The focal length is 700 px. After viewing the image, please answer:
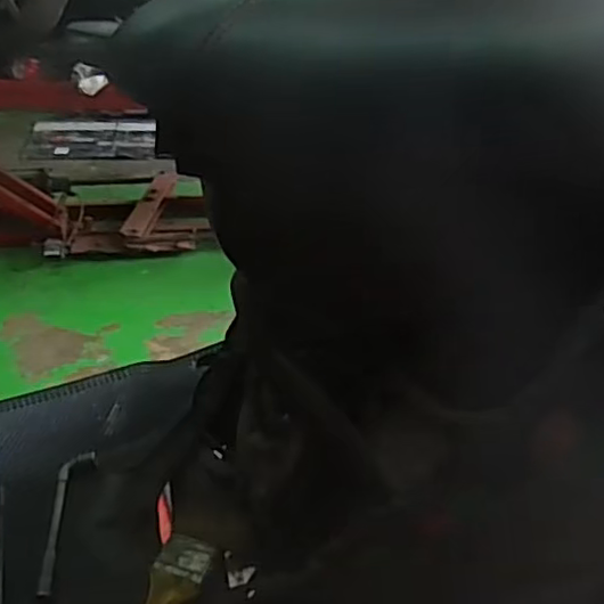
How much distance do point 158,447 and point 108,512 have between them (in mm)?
76

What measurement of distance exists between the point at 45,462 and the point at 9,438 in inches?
2.17

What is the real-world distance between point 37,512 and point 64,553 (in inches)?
2.09

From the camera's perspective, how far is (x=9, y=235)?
1.987 meters

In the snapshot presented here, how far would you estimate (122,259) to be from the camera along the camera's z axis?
1915 millimetres

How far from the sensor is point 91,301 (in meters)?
1.744

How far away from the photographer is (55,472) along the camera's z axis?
2.128 feet

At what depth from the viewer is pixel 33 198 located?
2.004 metres

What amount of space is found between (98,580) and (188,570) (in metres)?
0.077

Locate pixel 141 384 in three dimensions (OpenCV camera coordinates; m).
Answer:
(-0.171, 0.088, 0.748)

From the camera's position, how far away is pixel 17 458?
26.09 inches

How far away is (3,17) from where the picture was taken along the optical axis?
1.760 metres

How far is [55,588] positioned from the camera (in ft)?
1.817

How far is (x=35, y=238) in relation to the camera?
1975 mm

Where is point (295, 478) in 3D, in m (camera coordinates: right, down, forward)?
(-0.005, 0.134, 0.535)

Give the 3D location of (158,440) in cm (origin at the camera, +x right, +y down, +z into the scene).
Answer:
(-13.9, 13.5, 68.5)

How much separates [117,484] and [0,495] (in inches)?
4.03
